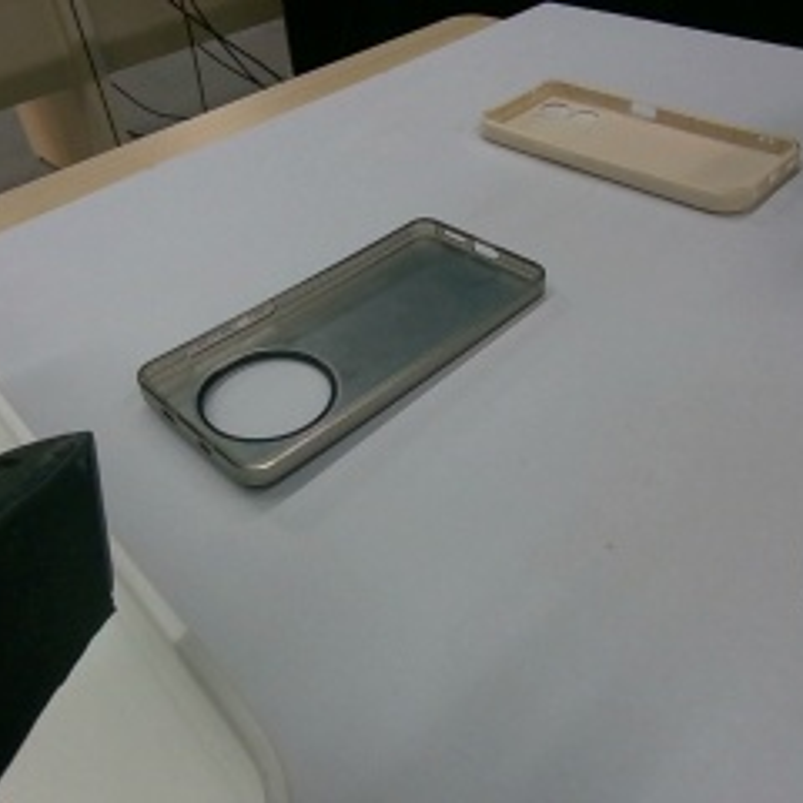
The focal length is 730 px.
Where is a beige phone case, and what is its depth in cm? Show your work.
Pixel: (694, 158)
Edge pixels: (492, 109), (781, 182)
Size in the image = √((781 - 492)² + (182 - 109)²) = 298 px
Real size ≈ 17.3 cm
Depth = focal length · real size / size in the image = 730 · 17.3 / 298 = 42.4 cm
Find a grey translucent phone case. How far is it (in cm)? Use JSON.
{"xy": [409, 302], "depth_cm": 32.2}
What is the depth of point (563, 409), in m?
0.27
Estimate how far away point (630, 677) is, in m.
0.19
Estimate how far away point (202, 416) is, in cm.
27.6
